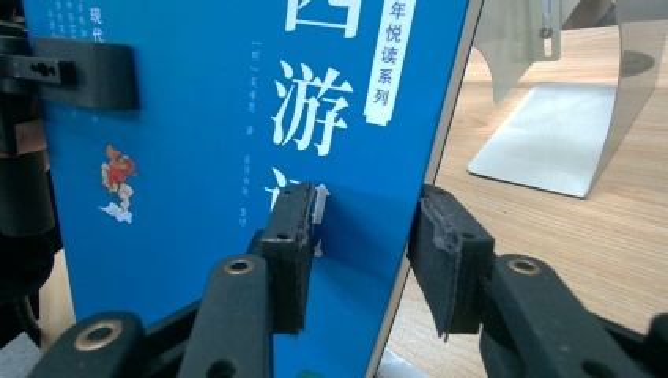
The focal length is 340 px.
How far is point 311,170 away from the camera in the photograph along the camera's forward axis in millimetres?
96

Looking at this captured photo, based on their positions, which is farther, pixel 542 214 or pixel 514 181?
pixel 514 181

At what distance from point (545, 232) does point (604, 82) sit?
17.6 cm

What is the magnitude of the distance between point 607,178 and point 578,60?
0.564 feet

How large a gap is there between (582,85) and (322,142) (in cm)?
30.6

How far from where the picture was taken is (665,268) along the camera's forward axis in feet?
0.546

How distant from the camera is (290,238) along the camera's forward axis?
0.070 m

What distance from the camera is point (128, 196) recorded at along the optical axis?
148mm

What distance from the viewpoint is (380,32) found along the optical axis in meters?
0.079

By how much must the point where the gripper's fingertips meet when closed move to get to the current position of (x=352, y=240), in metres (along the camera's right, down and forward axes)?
(-0.004, 0.008, -0.017)

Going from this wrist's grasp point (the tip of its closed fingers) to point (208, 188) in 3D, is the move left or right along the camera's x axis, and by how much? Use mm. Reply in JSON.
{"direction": "left", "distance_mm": 52}

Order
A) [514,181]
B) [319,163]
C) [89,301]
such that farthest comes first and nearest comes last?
[514,181]
[89,301]
[319,163]

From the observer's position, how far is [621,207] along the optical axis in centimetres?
19.9

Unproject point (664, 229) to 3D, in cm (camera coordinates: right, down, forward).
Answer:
(17.5, 2.2, 18.0)

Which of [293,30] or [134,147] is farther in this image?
[134,147]

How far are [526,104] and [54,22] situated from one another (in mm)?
331

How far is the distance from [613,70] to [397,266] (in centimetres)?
33.0

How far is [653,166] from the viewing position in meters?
0.210

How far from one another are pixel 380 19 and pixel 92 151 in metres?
0.143

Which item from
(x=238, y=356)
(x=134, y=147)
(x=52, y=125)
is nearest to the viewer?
(x=238, y=356)

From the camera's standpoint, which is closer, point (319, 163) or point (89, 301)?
point (319, 163)

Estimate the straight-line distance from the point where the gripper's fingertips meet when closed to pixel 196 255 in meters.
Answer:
0.070

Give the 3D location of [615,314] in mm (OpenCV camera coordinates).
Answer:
(133, 59, 161)

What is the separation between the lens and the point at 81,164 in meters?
0.160

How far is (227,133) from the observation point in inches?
4.22

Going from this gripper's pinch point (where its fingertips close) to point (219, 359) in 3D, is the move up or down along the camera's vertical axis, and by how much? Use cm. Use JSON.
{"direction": "down", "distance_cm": 1.6}

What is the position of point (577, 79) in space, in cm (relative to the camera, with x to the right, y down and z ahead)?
(21.9, -9.8, 30.5)
